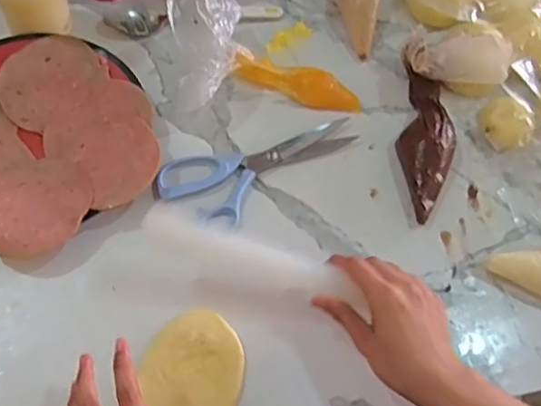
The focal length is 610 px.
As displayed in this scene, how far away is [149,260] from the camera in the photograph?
53.1cm

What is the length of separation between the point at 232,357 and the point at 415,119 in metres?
0.299

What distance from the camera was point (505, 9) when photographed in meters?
0.632

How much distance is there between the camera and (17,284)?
1.688 ft

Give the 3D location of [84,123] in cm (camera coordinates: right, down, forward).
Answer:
(-18.0, -7.7, 57.4)

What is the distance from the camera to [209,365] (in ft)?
1.644

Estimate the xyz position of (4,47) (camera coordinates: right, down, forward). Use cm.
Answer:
(-26.4, -15.4, 58.1)

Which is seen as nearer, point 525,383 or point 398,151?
point 525,383

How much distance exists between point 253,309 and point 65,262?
17.1 centimetres

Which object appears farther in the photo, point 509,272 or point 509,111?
point 509,111

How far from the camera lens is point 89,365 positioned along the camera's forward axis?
0.431m

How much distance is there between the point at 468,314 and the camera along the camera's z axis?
0.556 m

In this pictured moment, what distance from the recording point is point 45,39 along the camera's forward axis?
1.930ft

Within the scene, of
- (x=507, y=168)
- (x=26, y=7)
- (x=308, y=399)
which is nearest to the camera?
(x=308, y=399)

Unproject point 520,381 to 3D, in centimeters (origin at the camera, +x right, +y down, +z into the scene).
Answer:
(21.0, 15.1, 53.4)

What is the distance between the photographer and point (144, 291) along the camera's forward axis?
1.725 feet

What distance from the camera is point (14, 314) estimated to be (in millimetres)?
508

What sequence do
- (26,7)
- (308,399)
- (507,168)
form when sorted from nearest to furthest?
(308,399) < (26,7) < (507,168)

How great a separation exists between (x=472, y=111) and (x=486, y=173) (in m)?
0.067

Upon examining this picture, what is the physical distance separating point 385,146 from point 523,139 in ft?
0.417

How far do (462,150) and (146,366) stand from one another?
37.1 centimetres

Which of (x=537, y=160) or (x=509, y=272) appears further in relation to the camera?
(x=537, y=160)

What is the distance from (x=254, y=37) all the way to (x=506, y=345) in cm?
39.1
